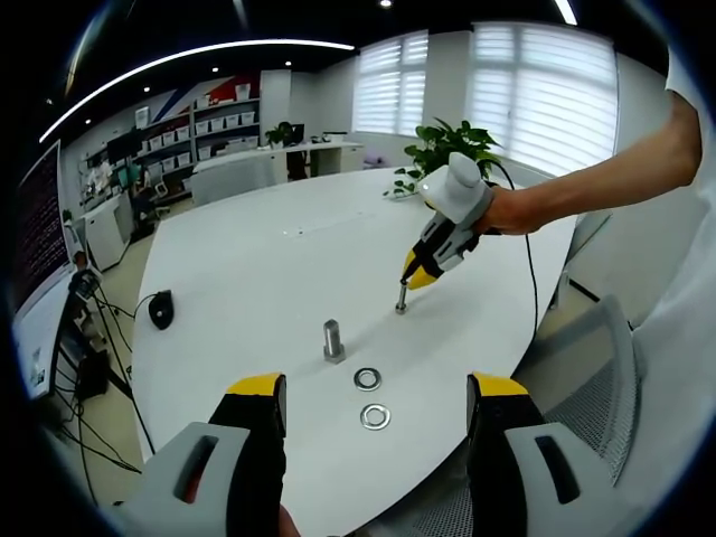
### What's the distance from my viewpoint to the point at <291, 302>?
398 mm

### How far back from the lens is the point at <278, 272>?
469 mm

### Say how far the point at <394, 87> is from the point at <278, 272>.
3580 mm

### I need to know which is nearer the camera, the point at <235, 342> or the point at <335, 171>.
the point at <235, 342>

### which is deeper the point at <394, 87> or the point at <322, 228>
the point at <394, 87>

